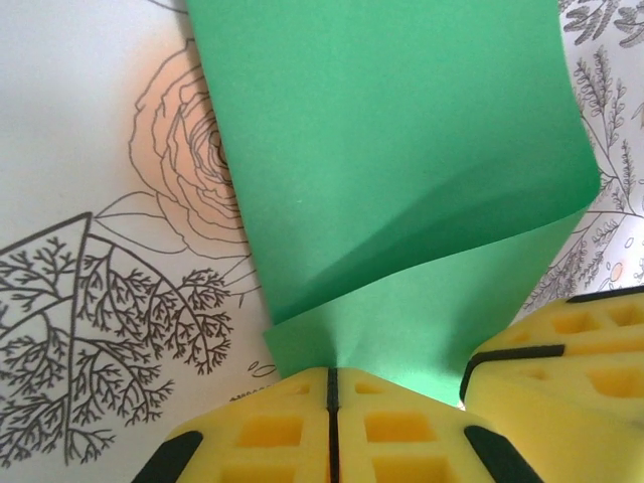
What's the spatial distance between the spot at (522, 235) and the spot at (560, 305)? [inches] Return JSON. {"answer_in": 0.9}
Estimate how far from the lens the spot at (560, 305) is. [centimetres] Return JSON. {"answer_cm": 10.8}
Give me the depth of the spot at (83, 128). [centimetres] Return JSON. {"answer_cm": 6.2}
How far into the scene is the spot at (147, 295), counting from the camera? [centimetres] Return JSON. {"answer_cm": 7.3}
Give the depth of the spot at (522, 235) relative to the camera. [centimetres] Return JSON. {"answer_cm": 10.8}
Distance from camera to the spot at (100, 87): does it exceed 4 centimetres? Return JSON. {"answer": true}
